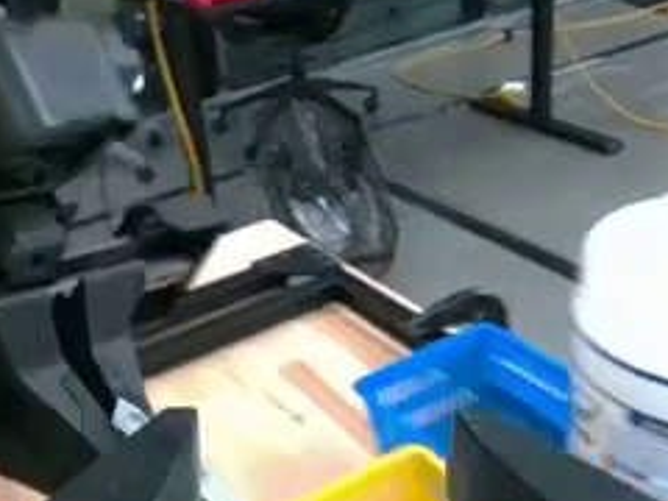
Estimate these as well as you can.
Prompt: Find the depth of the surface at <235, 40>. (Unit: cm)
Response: The camera is 346.5 centimeters from the surface at <235, 40>.

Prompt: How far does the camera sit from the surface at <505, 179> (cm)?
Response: Somewhere near 303.4 centimeters.

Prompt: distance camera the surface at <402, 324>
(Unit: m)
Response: I'd estimate 0.700 meters.

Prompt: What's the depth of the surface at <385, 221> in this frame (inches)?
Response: 97.7 inches, roughly.

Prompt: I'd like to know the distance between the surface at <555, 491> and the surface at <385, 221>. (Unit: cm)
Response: My estimate is 240.4 centimeters.

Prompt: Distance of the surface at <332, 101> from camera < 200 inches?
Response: Yep.

